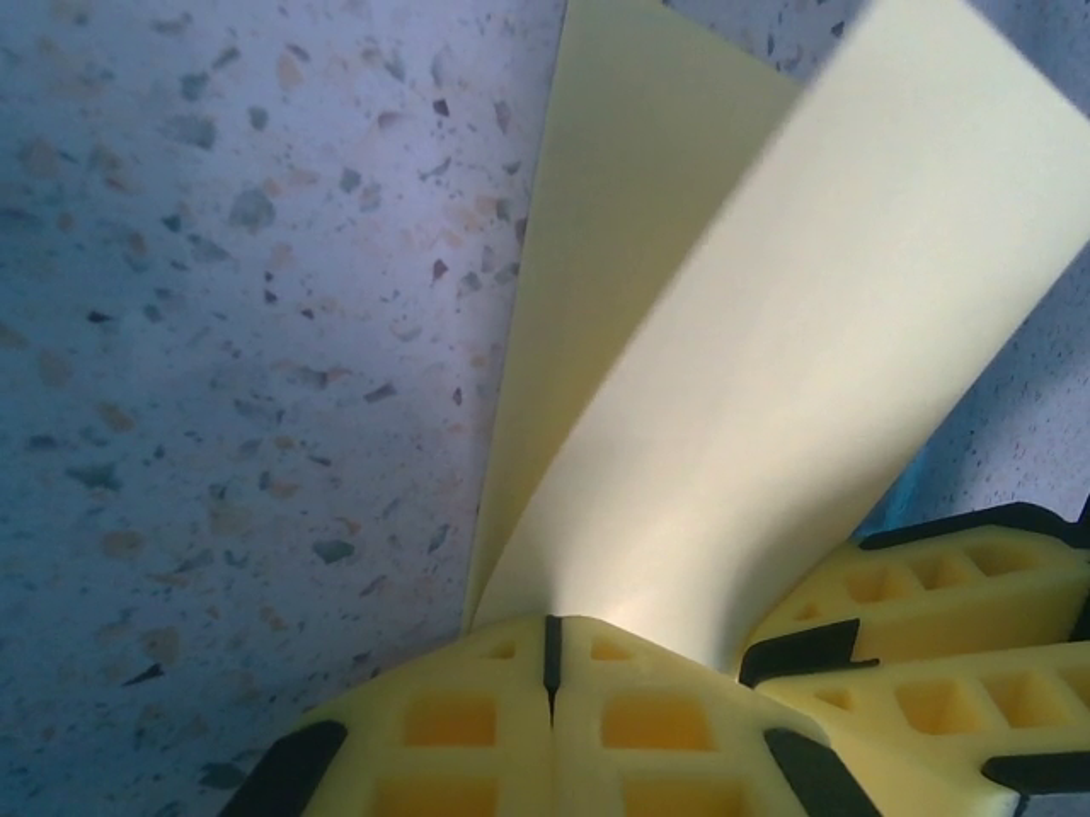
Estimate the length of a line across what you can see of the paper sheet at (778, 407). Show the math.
Physical size ≈ 10.3 cm
Opposite edges: (739, 639), (839, 52)
Size in the image = √((839 - 739)² + (639 - 52)²) = 595 px
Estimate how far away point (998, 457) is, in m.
0.197
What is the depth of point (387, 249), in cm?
6.5
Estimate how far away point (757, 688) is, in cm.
12.4
